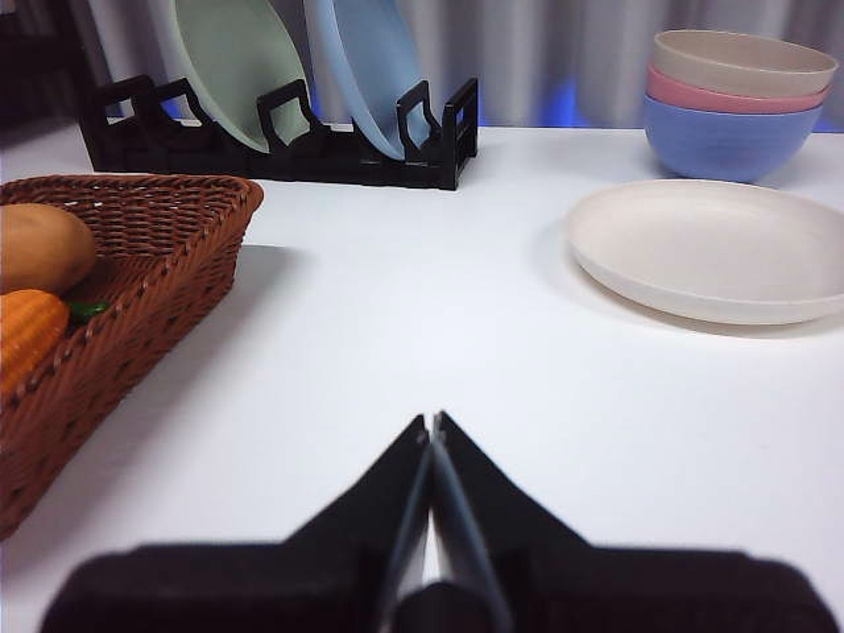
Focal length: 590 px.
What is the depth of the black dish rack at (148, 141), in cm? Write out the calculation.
True size ≈ 40.6 cm
Edges: (82, 129), (476, 134)
Size in pixels = √((476 - 82)² + (134 - 129)²) = 394 px
Depth = focal length · true size / size in pixels = 590 · 40.6 / 394 = 60.8 cm
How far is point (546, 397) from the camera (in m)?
0.305
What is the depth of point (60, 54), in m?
0.777
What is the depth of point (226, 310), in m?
0.386
